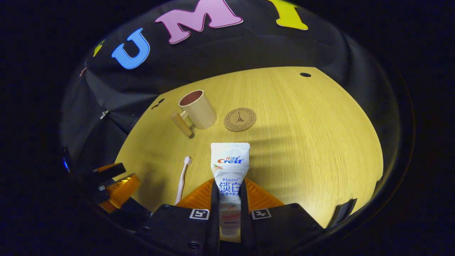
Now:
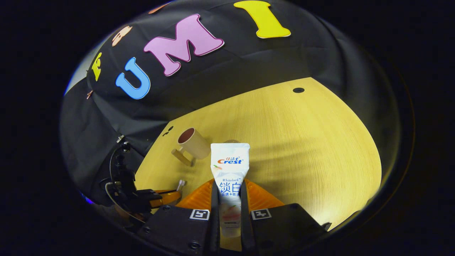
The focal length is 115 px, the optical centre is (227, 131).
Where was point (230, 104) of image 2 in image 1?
[234, 78]
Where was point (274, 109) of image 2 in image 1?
[284, 86]
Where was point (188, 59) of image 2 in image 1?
[200, 29]
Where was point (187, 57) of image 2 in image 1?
[200, 27]
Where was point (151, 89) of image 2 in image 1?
[149, 57]
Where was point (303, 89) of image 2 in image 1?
[309, 75]
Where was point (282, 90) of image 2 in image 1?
[289, 72]
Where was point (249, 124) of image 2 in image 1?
[259, 97]
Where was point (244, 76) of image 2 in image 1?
[252, 53]
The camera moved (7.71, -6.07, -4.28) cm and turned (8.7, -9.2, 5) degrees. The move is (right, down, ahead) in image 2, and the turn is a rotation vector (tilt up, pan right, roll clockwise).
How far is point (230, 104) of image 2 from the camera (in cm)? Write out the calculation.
In image 1: (234, 78)
Lens distortion: too large to triangulate
Depth ≈ 57.3 cm
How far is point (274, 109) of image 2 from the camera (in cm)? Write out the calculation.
In image 1: (284, 86)
Lens distortion: too large to triangulate
Depth ≈ 38.3 cm
